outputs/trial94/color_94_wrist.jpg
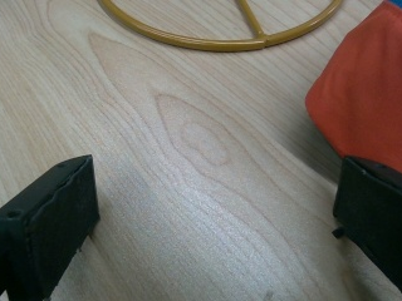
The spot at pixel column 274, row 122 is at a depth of 12 centimeters.
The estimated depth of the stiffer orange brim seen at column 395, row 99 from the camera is 8 centimeters.
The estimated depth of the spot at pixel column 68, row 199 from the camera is 7 centimeters.
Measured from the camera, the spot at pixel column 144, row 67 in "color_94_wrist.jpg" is 13 centimeters away.
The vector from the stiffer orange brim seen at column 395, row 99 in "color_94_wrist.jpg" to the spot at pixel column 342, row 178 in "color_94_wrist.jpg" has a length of 3 centimeters.
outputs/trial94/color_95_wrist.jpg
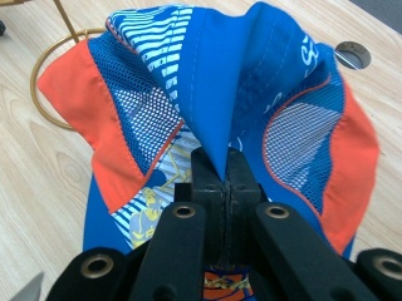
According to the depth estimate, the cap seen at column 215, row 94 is 10 centimeters from the camera.
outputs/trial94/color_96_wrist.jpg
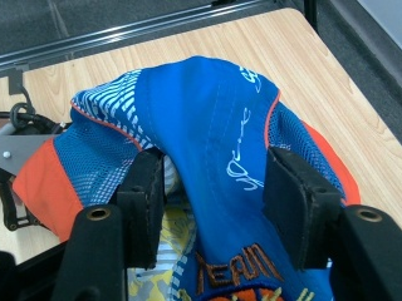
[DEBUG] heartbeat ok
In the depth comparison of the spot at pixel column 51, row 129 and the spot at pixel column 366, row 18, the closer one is the spot at pixel column 51, row 129.
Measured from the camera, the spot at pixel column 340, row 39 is 141 centimeters away.
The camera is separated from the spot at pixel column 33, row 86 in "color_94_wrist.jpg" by 12 centimeters.
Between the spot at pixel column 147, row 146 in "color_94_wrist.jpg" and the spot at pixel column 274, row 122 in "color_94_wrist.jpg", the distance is 5 centimeters.
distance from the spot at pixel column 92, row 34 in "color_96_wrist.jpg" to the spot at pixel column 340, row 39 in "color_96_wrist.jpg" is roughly 123 centimeters
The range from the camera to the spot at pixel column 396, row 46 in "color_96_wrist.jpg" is 130 centimeters.
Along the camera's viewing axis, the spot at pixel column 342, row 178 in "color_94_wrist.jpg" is 8 centimeters out.
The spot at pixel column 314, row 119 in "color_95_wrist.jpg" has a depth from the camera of 13 centimeters.
